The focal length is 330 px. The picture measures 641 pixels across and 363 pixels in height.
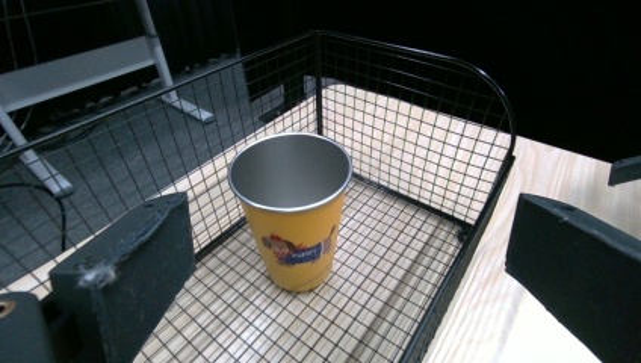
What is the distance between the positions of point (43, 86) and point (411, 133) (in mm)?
1928

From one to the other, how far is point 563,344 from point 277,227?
24.0cm

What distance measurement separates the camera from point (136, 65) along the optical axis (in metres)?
1.839

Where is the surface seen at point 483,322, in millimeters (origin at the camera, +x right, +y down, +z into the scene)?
(133, 115, 266)

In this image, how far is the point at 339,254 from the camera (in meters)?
0.318

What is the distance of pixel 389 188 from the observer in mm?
383

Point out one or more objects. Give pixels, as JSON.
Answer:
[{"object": "cup", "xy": [294, 206]}]

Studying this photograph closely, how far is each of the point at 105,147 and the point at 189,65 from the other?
0.961m

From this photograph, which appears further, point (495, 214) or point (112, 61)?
point (112, 61)

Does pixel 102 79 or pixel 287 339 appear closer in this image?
pixel 287 339

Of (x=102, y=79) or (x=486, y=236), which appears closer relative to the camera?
(x=486, y=236)

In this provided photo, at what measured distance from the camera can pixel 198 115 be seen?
1827 millimetres

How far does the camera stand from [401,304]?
0.913 feet

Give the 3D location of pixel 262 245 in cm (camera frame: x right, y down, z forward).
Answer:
(-4.3, 4.7, 24.2)

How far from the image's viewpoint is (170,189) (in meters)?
0.390

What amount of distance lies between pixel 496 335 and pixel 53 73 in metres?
2.109

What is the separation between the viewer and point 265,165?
26.4cm

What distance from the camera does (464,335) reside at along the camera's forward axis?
0.259 m
